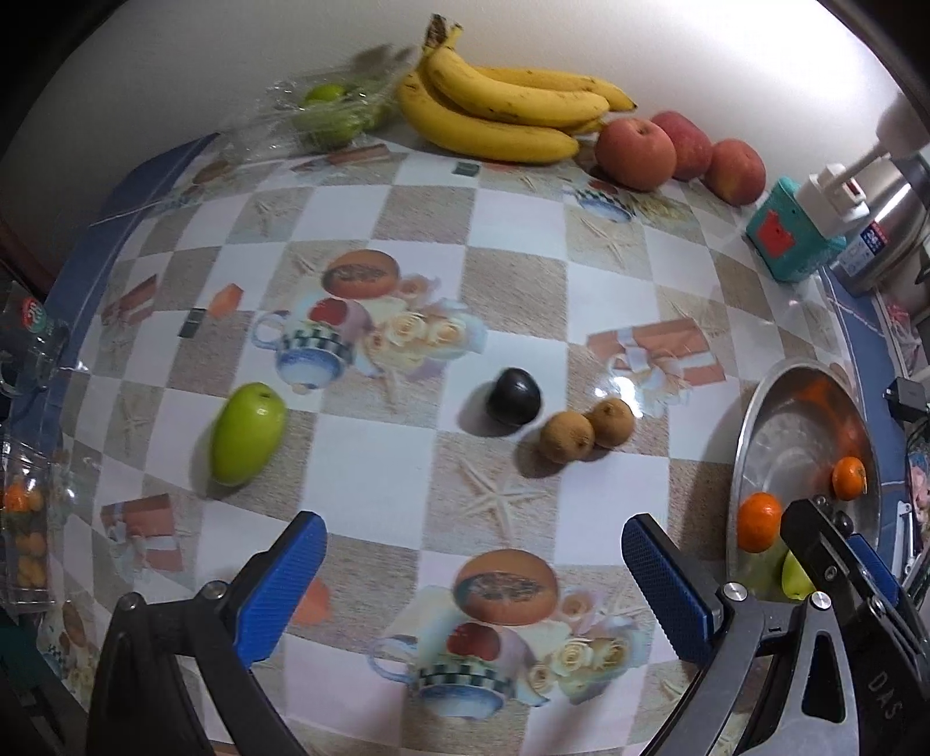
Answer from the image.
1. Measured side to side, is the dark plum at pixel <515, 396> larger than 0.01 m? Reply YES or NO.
YES.
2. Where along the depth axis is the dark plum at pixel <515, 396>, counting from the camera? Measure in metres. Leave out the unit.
0.168
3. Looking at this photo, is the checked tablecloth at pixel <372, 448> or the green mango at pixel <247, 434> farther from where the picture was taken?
checked tablecloth
